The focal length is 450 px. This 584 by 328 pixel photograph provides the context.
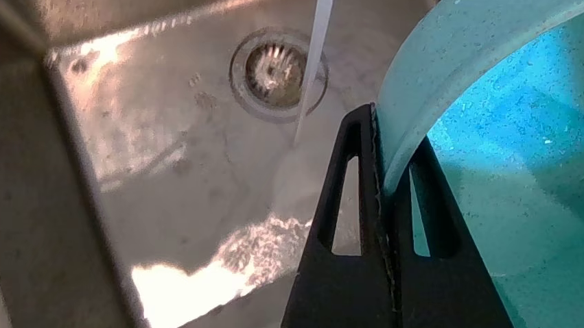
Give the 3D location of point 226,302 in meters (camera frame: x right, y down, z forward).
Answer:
(-0.066, 0.142, 0.478)

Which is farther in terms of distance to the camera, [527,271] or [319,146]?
[319,146]

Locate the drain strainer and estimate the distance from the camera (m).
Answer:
(276, 71), 0.526 m

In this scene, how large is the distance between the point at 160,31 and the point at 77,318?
30.4 cm

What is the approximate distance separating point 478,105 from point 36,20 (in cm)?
42.3

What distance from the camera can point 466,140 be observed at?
0.158 m

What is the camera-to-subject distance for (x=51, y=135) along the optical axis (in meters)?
0.428

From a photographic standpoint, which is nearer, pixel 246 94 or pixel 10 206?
pixel 10 206

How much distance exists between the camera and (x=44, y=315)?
0.989 feet

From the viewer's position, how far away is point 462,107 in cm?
15.2

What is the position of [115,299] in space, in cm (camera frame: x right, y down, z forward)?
(-16.0, 12.4, 43.3)

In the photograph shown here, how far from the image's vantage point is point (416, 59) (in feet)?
0.347

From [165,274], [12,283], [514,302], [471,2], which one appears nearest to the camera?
[471,2]

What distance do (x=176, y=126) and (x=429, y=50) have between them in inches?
16.84

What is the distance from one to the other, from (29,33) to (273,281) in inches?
13.45

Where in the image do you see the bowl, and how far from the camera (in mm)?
(544, 115), 152 mm

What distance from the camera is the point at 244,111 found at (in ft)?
1.689

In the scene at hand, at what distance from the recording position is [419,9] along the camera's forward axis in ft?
1.871

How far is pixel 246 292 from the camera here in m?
0.484
